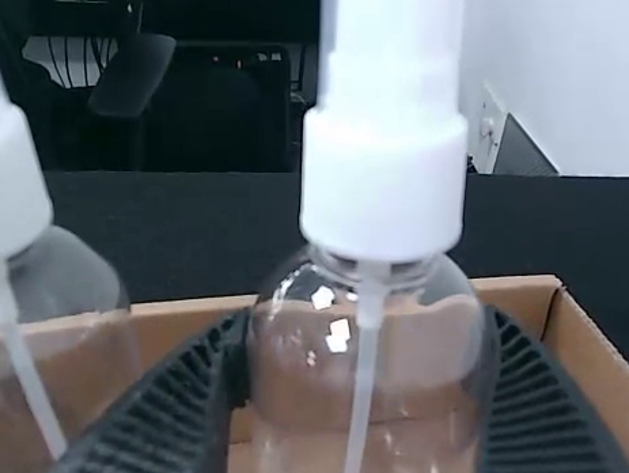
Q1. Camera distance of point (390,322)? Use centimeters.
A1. 10.1 centimeters.

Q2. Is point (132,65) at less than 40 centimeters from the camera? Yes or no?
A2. No.

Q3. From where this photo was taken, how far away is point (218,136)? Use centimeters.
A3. 104.0 centimeters.

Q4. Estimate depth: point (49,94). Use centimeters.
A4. 71.9 centimeters.

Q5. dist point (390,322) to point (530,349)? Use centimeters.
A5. 2.6 centimeters.

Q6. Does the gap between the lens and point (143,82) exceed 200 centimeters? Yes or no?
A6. No.

